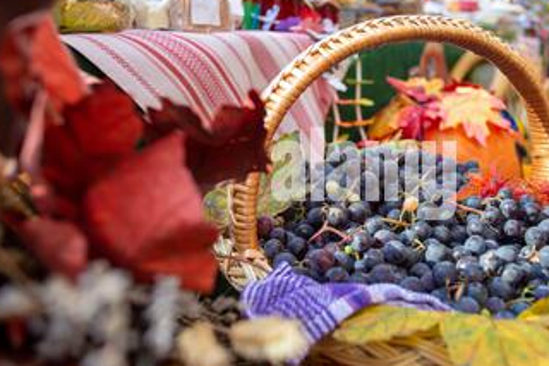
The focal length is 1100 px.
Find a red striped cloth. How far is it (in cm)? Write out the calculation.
Pixel: (205, 69)
Opposite edges: (64, 38), (335, 93)
Size in the image = √((335 - 64)² + (93 - 38)²) = 277 px
Physical size ≈ 36.1 cm
Depth = focal length × physical size / size in the image = 1100 × 36.1 / 277 = 143.4 cm
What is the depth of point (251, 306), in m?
1.020
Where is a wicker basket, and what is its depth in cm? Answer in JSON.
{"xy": [422, 359], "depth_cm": 97.9}
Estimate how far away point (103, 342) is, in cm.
81.0
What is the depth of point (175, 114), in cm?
91.7
